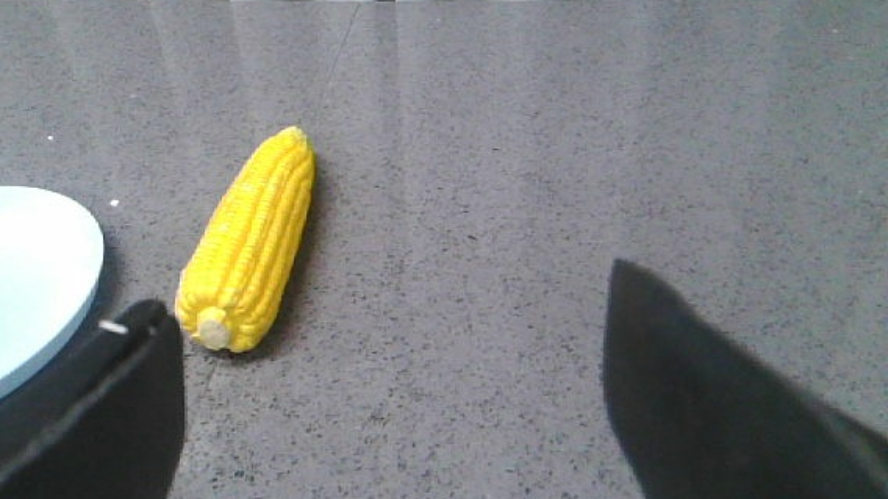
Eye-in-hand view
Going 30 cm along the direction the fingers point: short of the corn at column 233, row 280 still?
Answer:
No
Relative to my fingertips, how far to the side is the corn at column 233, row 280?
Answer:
Roughly 0.075 m to the left.
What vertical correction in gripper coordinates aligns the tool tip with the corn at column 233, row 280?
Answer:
The gripper should go 0.120 m down.
